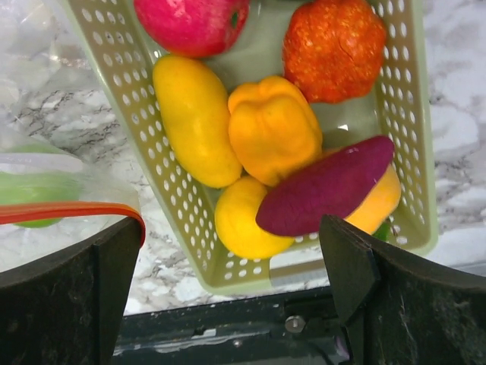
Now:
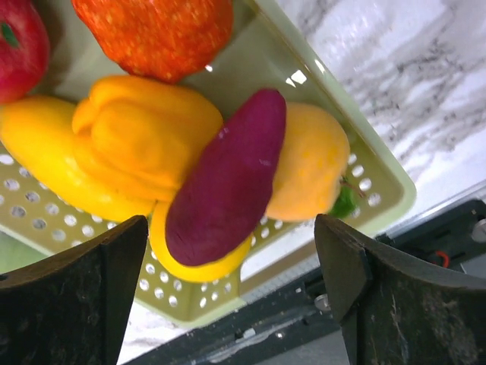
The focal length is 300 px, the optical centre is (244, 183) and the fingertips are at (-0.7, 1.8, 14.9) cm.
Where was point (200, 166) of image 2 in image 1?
[331, 164]
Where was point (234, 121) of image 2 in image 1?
[363, 146]
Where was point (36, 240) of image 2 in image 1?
[147, 165]
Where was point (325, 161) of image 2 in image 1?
[391, 198]
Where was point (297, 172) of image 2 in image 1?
[372, 199]
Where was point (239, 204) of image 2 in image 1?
[352, 200]
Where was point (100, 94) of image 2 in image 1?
[279, 86]
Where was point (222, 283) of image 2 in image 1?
[250, 265]
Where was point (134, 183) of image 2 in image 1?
[259, 155]
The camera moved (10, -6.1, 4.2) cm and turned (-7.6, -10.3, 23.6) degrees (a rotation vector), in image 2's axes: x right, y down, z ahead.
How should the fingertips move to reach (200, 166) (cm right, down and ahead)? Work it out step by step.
Same point in image 1: (331, 164)
Lens distortion: small
Corrected for the turn = (331, 164) rotated by (7.6, 10.3, -23.6) degrees = (370, 73)
Disparity in x = 370 - 200 = 170 px
Pixels from centre = 370 - 244 = 126 px
Depth = (focal length × move right - pixels from centre × move ahead) / disparity = (300 × 10 - 126 × 4.2) / 170 = (3000 - 529.2) / 170 = 2470.8 / 170 = 14.5 cm
Right of the camera = (x - centre x) × depth / focal length = (200 - 244) × 14.5 / 300 = -2.1 cm
Down from the camera = (y - centre y) × depth / focal length = (166 - 183) × 14.5 / 300 = -0.8 cm
From the fingertips = (right, down, depth) - fingertips = (-2.1, -0.8, 14.5) - (-0.7, 1.8, 14.9) = (-1.4, -2.6, -0.4) cm
Between the fingers? no
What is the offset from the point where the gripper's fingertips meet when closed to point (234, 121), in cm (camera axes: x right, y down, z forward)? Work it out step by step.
Same point in image 1: (363, 146)
Lens distortion: small
Corrected for the turn = (363, 146) rotated by (7.6, 10.3, -23.6) degrees = (398, 38)
Disparity in x = 398 - 234 = 164 px
Pixels from centre = 398 - 244 = 154 px
Depth = (focal length × move right - pixels from centre × move ahead) / disparity = (300 × 10 - 154 × 4.2) / 164 = (3000 - 646.8) / 164 = 2353.2 / 164 = 14.3 cm
Right of the camera = (x - centre x) × depth / focal length = (234 - 244) × 14.3 / 300 = -0.5 cm
Down from the camera = (y - centre y) × depth / focal length = (121 - 183) × 14.3 / 300 = -3.0 cm
From the fingertips = (right, down, depth) - fingertips = (-0.5, -3.0, 14.3) - (-0.7, 1.8, 14.9) = (0.2, -4.8, -0.6) cm
Between the fingers? no
